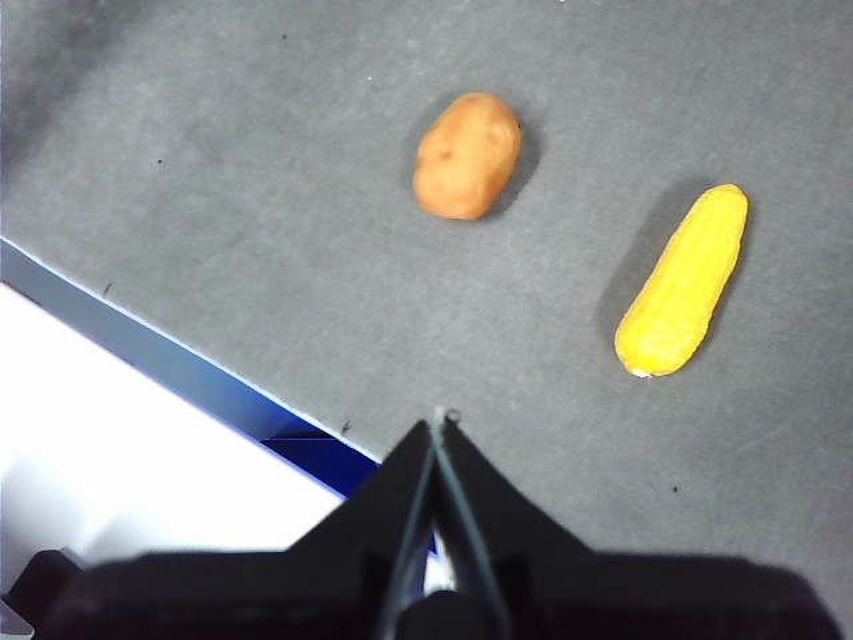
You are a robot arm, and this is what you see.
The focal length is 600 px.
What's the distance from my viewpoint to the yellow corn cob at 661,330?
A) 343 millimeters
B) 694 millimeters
A)
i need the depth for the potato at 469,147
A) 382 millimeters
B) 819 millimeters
A)
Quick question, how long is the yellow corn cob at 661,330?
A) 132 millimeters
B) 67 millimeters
A)
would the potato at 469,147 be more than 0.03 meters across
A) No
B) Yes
B)
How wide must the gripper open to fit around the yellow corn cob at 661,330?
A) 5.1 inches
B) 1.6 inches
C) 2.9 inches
B)
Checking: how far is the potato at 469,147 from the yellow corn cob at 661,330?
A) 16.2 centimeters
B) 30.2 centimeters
A)
